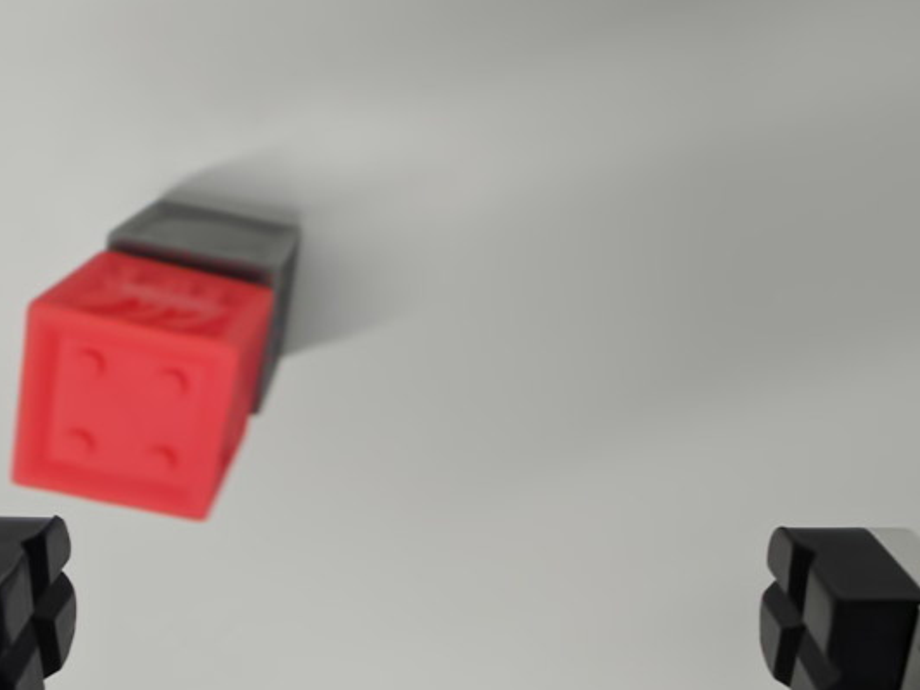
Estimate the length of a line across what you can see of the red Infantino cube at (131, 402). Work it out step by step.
Physical size ≈ 7.3 cm
Edge pixels: (112, 500), (160, 263)
Size in the image = √((160 − 112)² + (500 − 263)²) = 242 px
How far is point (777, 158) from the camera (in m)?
0.321
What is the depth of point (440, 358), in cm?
34.5
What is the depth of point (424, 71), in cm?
31.1
